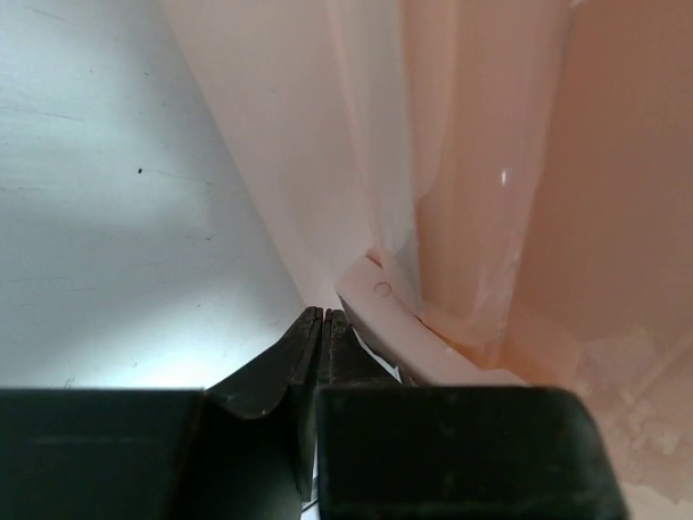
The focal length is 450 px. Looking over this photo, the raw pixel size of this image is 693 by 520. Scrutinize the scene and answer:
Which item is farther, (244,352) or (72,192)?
(244,352)

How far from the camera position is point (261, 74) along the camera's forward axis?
15.3cm

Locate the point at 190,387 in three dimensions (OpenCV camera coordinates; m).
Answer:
(-0.079, 0.064, 0.222)

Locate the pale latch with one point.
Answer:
[384,315]

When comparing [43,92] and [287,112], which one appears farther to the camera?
[287,112]

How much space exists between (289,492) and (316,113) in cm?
13.3

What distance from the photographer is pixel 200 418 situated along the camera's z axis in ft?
0.115

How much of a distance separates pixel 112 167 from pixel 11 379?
84mm

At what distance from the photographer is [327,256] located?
0.708 ft

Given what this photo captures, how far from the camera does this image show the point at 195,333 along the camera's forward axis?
0.675 ft

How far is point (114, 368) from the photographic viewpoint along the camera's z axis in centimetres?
18.2

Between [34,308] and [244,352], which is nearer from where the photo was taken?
[34,308]

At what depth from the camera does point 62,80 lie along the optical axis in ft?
0.391

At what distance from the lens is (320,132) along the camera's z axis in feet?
0.556

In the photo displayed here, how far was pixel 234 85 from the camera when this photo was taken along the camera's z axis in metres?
0.153

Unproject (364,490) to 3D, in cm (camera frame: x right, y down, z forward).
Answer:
(0.1, 1.5, 2.9)

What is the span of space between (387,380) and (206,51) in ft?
0.385

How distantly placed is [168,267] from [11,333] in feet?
0.182
